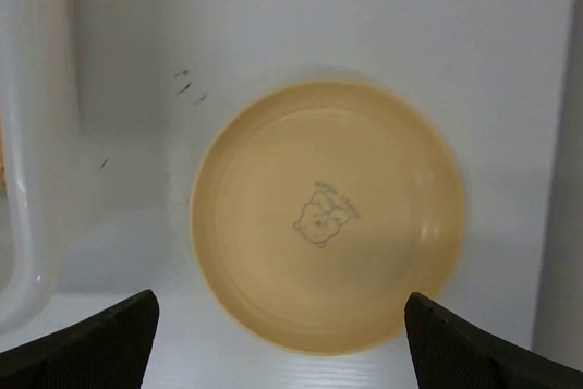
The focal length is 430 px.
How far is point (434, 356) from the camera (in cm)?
11.6
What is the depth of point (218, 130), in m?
0.32
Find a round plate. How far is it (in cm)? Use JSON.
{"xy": [327, 202], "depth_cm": 32.8}
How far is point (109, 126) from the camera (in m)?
0.31
